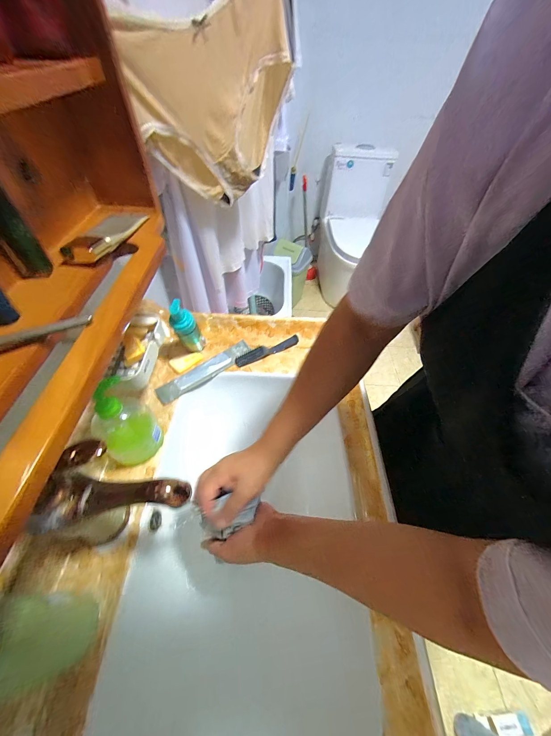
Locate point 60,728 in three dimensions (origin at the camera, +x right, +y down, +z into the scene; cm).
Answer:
(-22.1, 37.0, 27.2)

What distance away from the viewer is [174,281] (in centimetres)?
74.3

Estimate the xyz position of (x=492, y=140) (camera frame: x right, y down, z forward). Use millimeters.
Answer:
(126, -132, 153)

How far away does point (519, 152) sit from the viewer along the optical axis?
14.8 cm

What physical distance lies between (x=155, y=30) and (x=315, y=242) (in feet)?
6.64

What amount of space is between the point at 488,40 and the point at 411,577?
1.326 feet

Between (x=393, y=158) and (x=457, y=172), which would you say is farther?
(x=393, y=158)

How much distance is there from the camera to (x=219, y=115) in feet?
1.48

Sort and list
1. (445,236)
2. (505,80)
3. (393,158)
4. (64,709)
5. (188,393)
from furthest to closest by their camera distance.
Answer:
1. (393,158)
2. (188,393)
3. (64,709)
4. (445,236)
5. (505,80)

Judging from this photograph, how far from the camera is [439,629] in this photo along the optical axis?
0.731 feet

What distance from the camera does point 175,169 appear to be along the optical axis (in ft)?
1.54

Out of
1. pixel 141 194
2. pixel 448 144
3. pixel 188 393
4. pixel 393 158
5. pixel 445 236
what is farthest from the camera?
pixel 393 158

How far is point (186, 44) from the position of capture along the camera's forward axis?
0.37 meters

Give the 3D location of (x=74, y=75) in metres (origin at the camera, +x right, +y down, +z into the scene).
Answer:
(-0.202, -0.294, 0.267)

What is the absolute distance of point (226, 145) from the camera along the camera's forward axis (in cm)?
49.2

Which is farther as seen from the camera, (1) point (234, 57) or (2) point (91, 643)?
(1) point (234, 57)

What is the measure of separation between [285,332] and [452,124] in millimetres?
466

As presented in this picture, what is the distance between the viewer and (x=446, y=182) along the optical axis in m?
0.18

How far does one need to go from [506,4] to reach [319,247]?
2.26 metres

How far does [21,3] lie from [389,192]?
1911 millimetres

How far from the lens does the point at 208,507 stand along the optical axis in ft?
1.13

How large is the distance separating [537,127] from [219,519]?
430 millimetres

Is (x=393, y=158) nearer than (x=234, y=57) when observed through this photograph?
No
